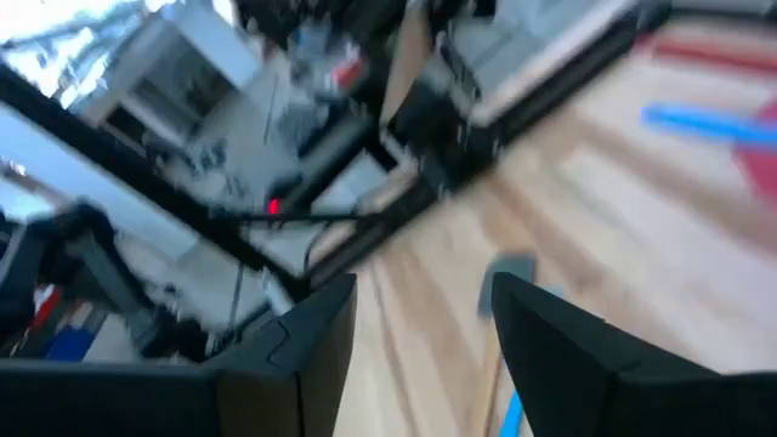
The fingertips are 12.0 inches off the work surface.
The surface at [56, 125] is 17.4 inches above the work surface.
